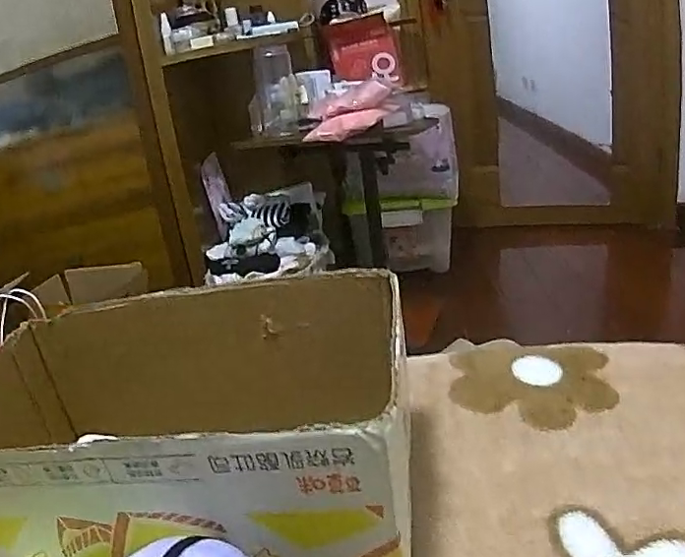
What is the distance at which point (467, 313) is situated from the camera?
150.1 cm

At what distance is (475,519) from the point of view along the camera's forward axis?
0.975 ft

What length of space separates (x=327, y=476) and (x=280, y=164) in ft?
4.688

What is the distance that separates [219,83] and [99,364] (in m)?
1.238

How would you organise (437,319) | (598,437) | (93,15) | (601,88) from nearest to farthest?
(598,437)
(93,15)
(437,319)
(601,88)

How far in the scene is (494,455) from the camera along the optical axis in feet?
1.119

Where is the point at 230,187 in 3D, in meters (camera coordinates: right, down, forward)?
(-0.290, -0.249, 1.591)

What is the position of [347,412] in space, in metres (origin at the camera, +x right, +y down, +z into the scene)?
(0.003, 0.084, 0.376)

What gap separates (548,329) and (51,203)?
128.3 centimetres

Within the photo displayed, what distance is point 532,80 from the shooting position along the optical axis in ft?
6.114

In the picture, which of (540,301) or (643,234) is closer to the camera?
(540,301)

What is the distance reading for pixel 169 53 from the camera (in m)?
1.244

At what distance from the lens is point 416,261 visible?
5.423 ft

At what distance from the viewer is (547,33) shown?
179.1cm

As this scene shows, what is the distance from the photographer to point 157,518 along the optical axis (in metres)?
0.238

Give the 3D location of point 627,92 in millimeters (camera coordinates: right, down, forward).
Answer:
(919, -668, 1802)

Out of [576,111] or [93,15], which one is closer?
[93,15]

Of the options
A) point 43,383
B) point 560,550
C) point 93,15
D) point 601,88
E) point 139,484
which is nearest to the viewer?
point 139,484

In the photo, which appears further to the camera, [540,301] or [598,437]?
[540,301]

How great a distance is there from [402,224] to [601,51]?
0.961m

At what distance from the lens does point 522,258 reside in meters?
1.807

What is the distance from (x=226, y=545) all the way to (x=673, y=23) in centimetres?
210.6

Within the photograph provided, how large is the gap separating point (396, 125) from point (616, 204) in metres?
1.133
